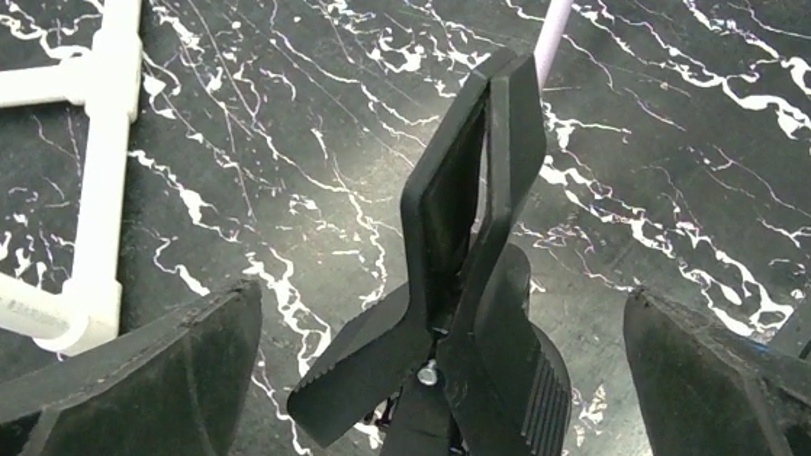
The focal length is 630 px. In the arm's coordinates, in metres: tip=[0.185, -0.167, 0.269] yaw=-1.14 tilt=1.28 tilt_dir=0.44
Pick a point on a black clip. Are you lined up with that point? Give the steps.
Black clip: pixel (446, 347)
Going straight down, the gripper lands at: (440, 294)
Error right in the picture ≈ 0.003 m
Error up in the picture ≈ -0.021 m
Picture right, in the arm's axes = (cos(yaw), sin(yaw)) = (cos(-1.14), sin(-1.14)) = (0.418, -0.909)
Picture up, in the arm's axes = (-sin(yaw), cos(yaw)) = (0.909, 0.418)
Move = error right × picture right + error up × picture up = 0.003 × (0.418, -0.909) + (-0.021) × (0.909, 0.418) = (-0.018, -0.012) m
Goal = tip + move = (0.185, -0.167) + (-0.018, -0.012) = (0.167, -0.179) m
Length of the move = √((-0.018)² + (-0.012)²) = 0.022 m
Lined up (within 0.02 m)? 0.022 ≥ 0.02, so no
